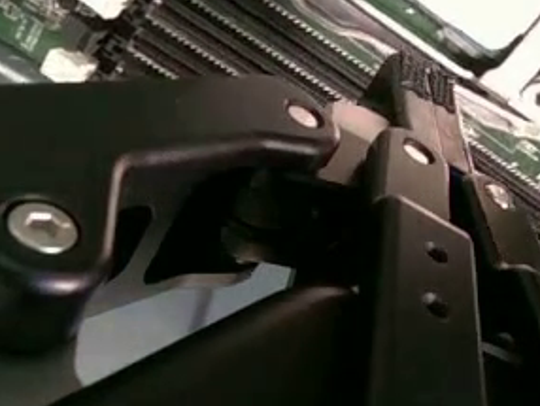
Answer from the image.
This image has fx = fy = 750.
Prompt: Estimate how far point (399,118) lies from point (325,129) in the physical scene. Round it.
Response: About 1 inch, straight-line.

Prompt: Estimate how far point (31,382) lies from point (327,395) in the physical scene. Round it.
Response: About 1 inch, straight-line.

Prompt: Is the separation between point (53,306) and the camera under 5 inches? True or false?
Response: True.

Prompt: depth from camera for point (325,129)
Round it.
Response: About 5 inches.

